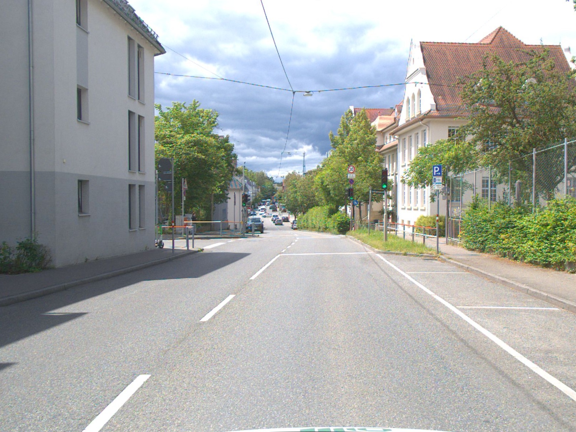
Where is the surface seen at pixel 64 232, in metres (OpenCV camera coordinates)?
(-6.64, 0.45, 17.69)

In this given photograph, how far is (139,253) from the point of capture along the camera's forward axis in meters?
24.5

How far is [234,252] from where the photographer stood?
89.3ft

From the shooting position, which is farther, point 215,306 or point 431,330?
point 215,306

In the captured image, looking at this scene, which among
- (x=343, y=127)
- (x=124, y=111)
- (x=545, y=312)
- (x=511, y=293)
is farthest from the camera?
(x=343, y=127)

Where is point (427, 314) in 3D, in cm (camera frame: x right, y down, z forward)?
(222, 150, 917)

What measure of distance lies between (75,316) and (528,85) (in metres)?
15.5

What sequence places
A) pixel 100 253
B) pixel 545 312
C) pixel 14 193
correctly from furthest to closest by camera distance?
pixel 100 253 > pixel 14 193 > pixel 545 312

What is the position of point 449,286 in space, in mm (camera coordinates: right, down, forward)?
(3676, 1532, 13130)

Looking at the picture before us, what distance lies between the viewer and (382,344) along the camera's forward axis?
707 centimetres

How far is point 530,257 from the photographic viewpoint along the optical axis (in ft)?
55.2

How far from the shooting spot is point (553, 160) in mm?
18199

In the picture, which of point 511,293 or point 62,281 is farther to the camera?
point 62,281

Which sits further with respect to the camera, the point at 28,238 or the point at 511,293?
the point at 28,238

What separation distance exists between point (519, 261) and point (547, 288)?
260 inches

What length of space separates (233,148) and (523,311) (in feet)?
192

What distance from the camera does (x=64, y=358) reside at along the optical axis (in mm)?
6592

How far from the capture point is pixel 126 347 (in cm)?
713

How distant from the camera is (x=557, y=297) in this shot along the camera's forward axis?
10.4m

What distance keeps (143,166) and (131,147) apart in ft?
4.91

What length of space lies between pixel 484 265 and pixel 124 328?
12.0 m

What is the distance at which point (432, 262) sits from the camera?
1994cm

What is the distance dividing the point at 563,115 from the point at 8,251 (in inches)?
631
